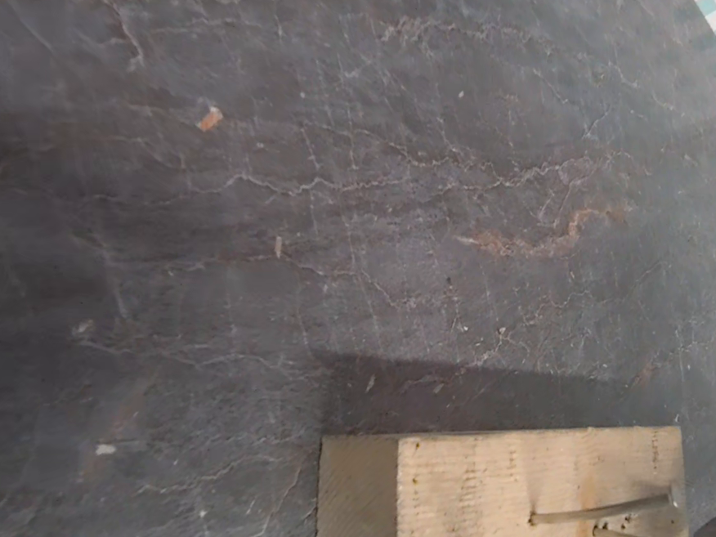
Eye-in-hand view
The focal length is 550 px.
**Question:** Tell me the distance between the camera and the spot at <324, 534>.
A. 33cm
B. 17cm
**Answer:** B.

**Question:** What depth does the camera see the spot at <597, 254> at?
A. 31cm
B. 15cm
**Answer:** A.

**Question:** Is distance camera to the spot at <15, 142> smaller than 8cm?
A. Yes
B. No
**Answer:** B.

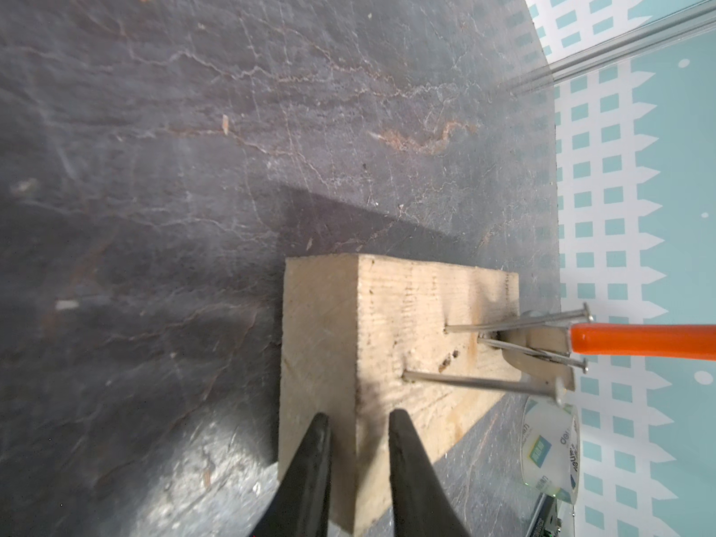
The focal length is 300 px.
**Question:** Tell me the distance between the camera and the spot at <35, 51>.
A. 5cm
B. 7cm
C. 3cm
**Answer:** B.

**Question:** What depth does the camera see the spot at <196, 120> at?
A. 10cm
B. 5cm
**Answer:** A.

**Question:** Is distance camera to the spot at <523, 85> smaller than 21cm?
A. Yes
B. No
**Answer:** B.

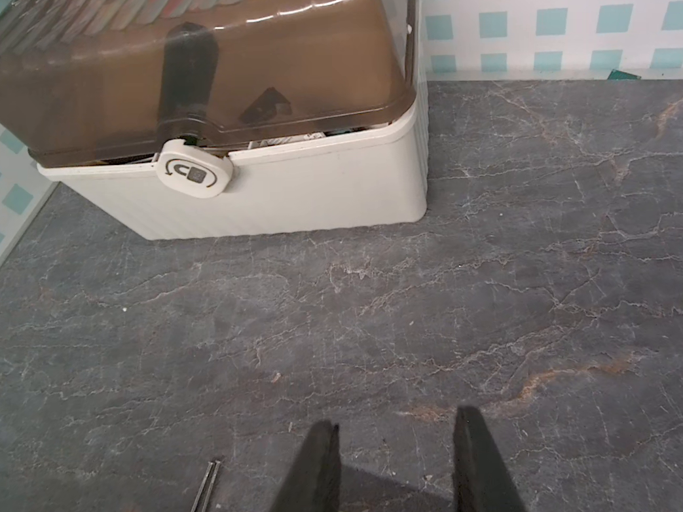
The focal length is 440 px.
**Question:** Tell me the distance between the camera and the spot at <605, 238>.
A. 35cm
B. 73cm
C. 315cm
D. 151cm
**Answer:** A.

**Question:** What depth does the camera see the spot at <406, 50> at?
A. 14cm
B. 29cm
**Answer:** B.

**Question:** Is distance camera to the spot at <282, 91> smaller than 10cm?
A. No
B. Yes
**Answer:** A.

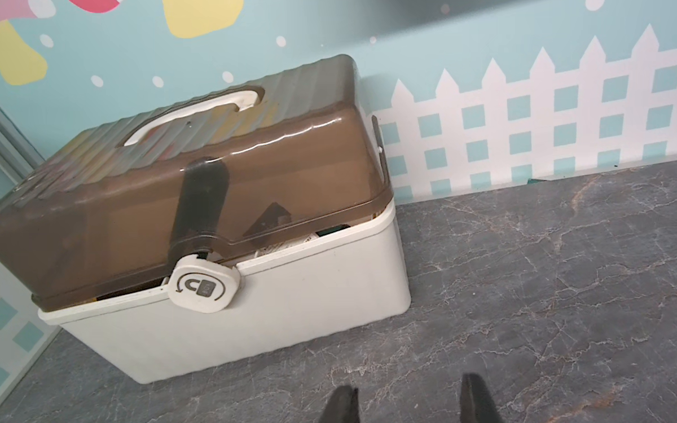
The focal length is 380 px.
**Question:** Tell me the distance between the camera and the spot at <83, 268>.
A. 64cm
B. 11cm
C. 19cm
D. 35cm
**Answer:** D.

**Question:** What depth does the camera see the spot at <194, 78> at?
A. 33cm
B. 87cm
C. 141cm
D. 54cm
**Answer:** D.

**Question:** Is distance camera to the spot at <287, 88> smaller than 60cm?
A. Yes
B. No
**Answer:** A.

